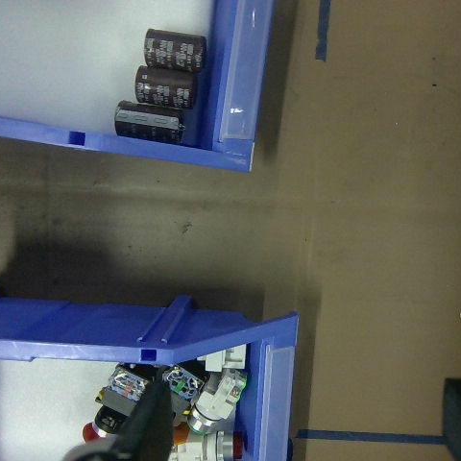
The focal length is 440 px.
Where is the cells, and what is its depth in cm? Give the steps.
Location: (160, 86)
Edge pixels: (134, 83), (196, 92)
Span in pixels = √((196 − 134)² + (92 − 83)²) = 63 px
Physical span ≈ 5.1 cm
Depth = focal length × physical span ÷ span in pixels = 440 × 5.1 ÷ 63 = 35.6 cm
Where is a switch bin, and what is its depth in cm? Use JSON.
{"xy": [155, 336], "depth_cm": 33.3}
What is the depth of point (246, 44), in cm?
31.3
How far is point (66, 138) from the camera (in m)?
0.299
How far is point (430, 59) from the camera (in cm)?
40.9
